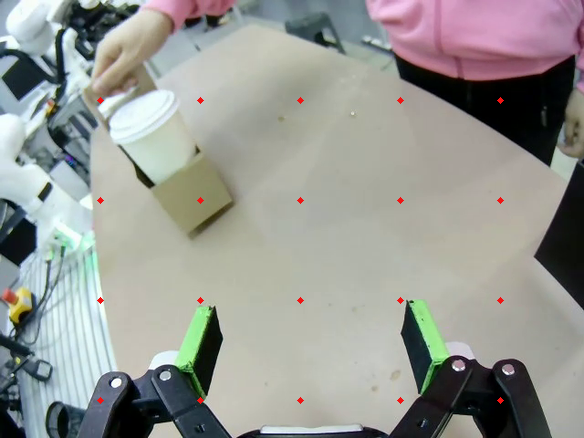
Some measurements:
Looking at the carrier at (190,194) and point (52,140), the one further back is point (52,140).
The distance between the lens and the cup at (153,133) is 33.3 cm.
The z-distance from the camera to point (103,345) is 57.8 cm.
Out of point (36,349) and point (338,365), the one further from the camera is point (36,349).
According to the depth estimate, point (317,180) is 44.0 cm from the camera.
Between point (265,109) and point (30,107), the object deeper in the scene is point (30,107).
